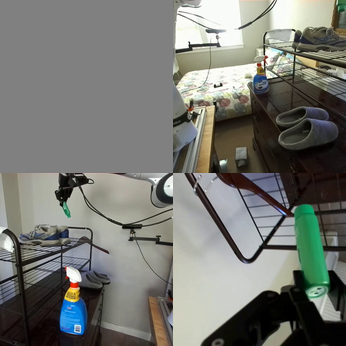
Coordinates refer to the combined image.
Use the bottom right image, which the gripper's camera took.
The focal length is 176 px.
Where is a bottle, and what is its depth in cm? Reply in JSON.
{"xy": [310, 245], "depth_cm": 16.0}
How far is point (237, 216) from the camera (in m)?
0.848
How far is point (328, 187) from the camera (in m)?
0.664
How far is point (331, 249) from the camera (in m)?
0.430
